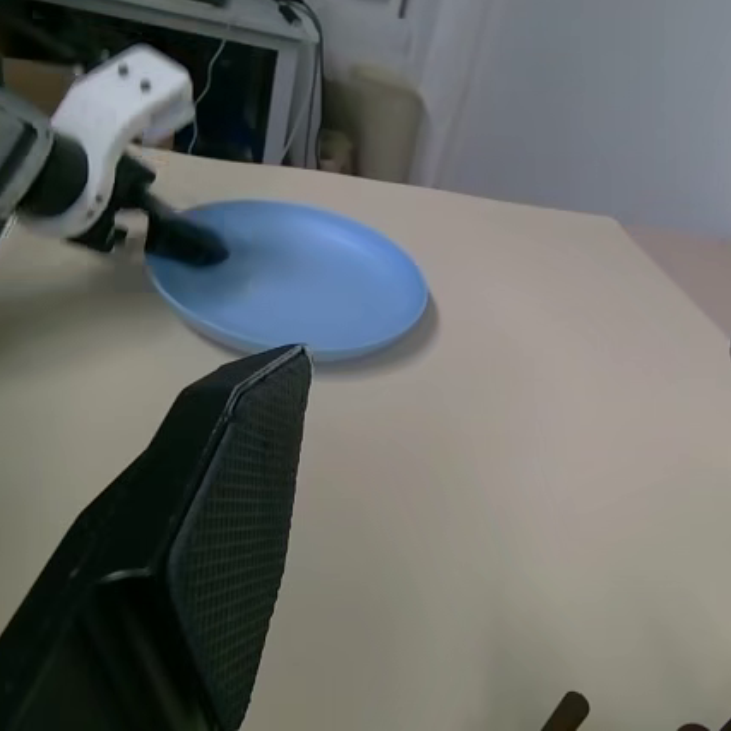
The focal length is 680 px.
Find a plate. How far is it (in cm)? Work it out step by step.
Location: (312, 278)
Edges: (147, 264), (426, 295)
Size in pixels = √((426 - 147)² + (295 - 264)²) = 281 px
Real size ≈ 19.4 cm
Depth = focal length × real size / size in pixels = 680 × 19.4 / 281 = 46.9 cm
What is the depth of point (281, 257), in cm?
52.7
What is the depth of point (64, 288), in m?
0.429
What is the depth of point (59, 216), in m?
0.377
